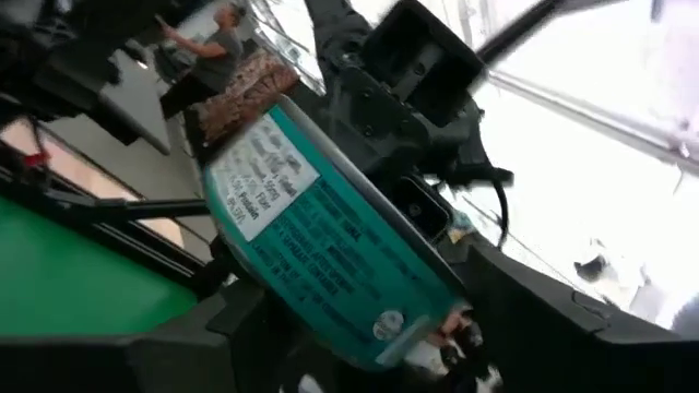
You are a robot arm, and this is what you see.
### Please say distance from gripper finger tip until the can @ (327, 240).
Around 3.4 centimeters to the can @ (327, 240).

